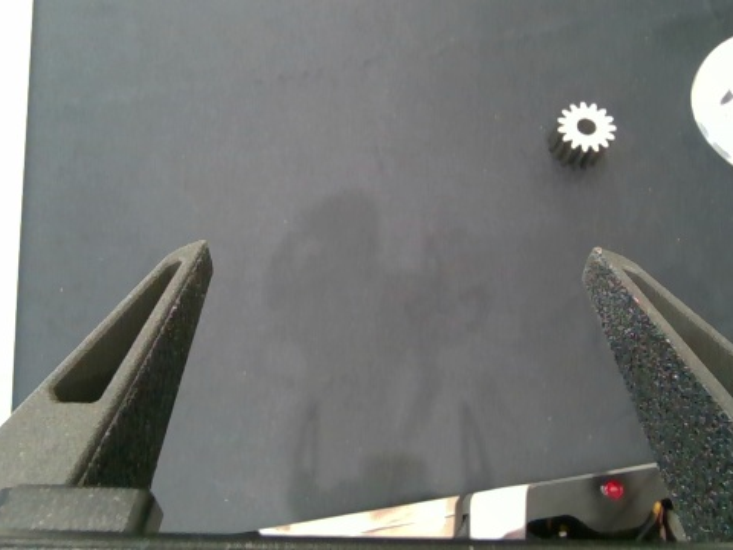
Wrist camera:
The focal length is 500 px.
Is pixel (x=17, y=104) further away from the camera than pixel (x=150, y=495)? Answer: yes
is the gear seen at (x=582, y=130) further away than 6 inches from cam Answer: yes
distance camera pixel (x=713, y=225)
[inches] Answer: It's roughly 14.8 inches from the lens.
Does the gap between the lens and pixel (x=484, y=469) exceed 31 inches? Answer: no
